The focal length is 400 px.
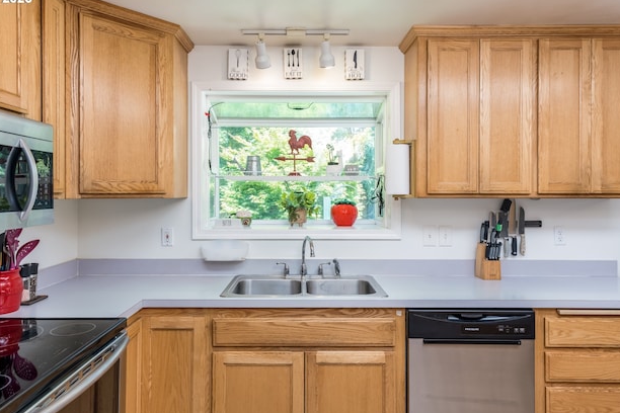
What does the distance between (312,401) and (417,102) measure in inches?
62.7

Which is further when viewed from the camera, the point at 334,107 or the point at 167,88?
the point at 334,107

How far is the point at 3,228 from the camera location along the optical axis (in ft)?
4.10

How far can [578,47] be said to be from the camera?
6.96 ft

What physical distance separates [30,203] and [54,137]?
19.9 inches

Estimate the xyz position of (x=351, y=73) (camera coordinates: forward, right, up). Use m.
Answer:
(2.39, 0.25, 0.80)

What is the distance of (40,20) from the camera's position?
165 centimetres

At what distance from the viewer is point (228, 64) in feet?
7.85

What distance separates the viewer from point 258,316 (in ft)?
6.08

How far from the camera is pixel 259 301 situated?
183cm

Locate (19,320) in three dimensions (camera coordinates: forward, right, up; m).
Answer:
(1.54, -1.12, -0.44)

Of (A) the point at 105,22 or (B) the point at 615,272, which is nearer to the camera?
(A) the point at 105,22

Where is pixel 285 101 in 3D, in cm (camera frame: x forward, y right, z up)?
(258, -16, 68)

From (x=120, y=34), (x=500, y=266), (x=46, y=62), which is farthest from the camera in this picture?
(x=500, y=266)

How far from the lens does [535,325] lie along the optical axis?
5.98 feet

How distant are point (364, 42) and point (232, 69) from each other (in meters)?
0.80

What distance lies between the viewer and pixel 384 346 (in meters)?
1.84

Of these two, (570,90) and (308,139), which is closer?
(570,90)

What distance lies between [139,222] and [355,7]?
1.72m

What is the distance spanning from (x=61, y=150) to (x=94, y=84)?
1.24ft

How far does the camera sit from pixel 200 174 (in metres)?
2.44

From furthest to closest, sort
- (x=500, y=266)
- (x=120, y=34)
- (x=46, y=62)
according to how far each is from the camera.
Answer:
(x=500, y=266)
(x=120, y=34)
(x=46, y=62)

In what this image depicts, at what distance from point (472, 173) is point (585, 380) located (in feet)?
3.55
